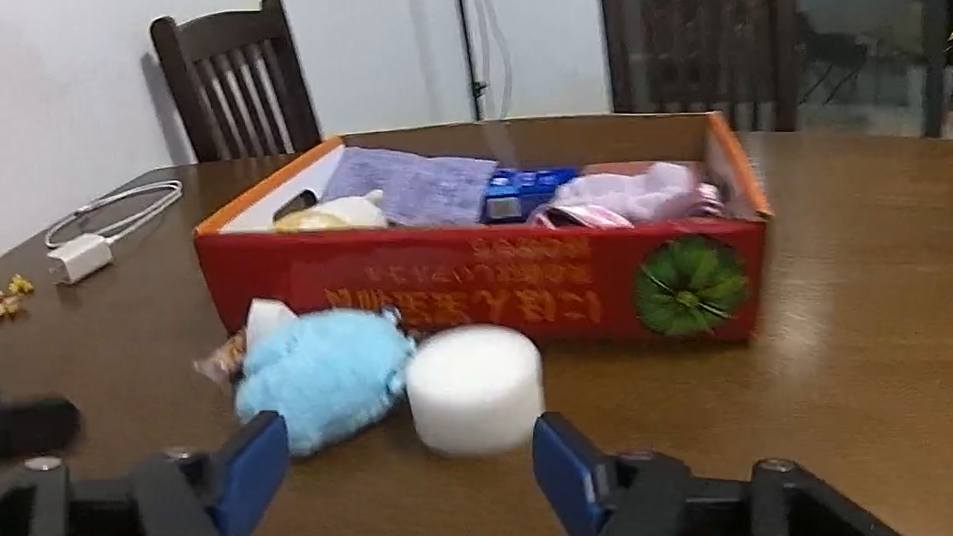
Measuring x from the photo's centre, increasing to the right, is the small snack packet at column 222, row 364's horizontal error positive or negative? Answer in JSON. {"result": "negative"}
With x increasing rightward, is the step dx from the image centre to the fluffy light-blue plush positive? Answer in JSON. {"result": "no"}
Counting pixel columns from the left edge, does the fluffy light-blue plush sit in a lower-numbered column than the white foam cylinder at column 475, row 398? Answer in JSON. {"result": "yes"}
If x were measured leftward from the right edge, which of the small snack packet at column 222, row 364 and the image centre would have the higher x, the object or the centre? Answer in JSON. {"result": "the object"}
